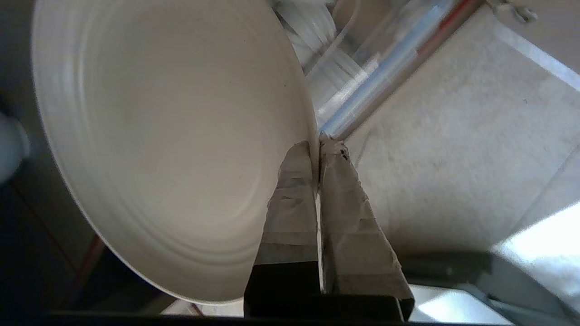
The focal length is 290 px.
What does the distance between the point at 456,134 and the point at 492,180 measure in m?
0.112

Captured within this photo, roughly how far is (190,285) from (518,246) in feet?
2.130

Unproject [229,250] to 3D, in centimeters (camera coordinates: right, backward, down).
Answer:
(-4.0, -18.6, 5.5)

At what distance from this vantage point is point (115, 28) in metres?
0.176

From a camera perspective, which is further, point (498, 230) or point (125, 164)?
point (498, 230)

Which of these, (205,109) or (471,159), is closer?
(205,109)

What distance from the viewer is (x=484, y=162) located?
0.563 meters

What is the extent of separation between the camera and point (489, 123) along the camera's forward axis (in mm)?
543

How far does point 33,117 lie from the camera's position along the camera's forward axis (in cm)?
34.7

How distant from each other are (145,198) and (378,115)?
0.437 metres

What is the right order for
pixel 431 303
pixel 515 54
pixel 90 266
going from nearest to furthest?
pixel 90 266, pixel 431 303, pixel 515 54

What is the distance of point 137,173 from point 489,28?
60.1 cm

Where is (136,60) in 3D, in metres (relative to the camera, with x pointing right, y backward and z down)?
(-0.098, -0.183, -0.066)

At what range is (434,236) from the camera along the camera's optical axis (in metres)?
0.648

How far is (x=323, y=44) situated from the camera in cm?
37.9

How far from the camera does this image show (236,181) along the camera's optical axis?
18.0 cm

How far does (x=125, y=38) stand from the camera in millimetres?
178
